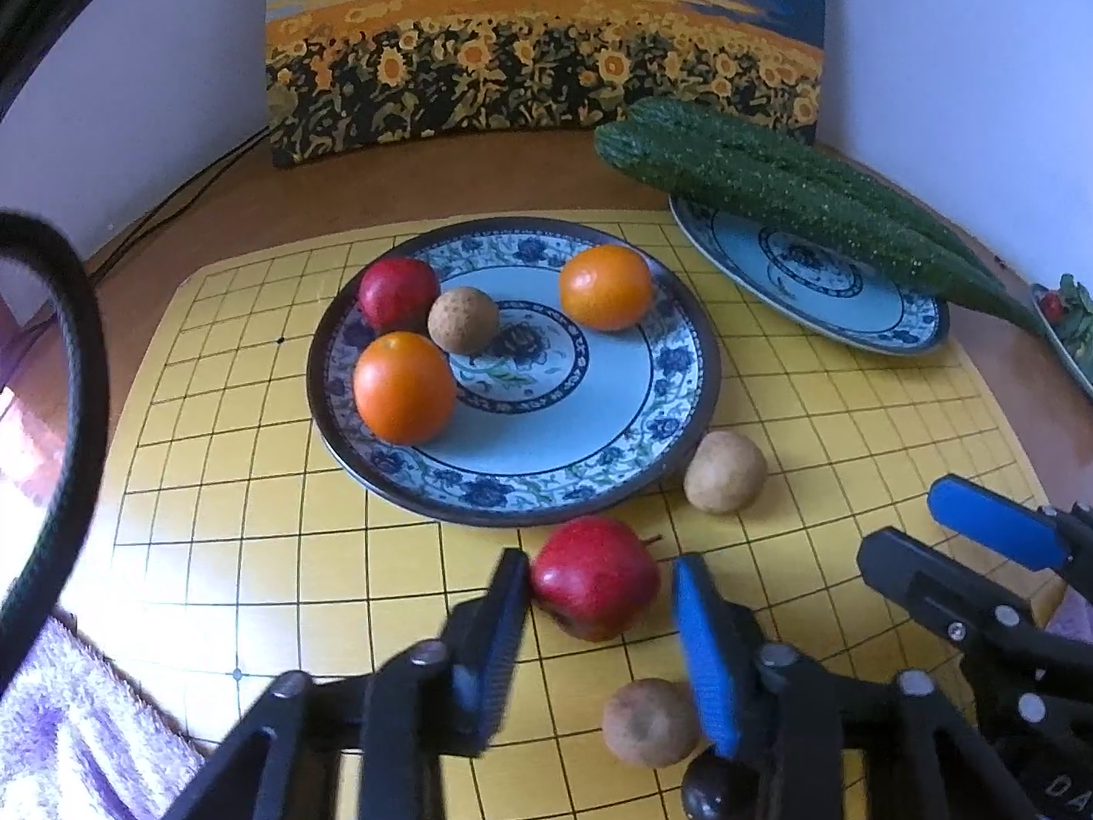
Q: Turn the picture a full 360 degrees. Is the glossy red fruit located at [593, 574] now to the right or left of the orange located at [400, 379]?
A: right
Q: Interpolating halfway from the orange located at [400, 379] toward the glossy red fruit located at [593, 574], is the new point to the left or right of where you started?
A: right
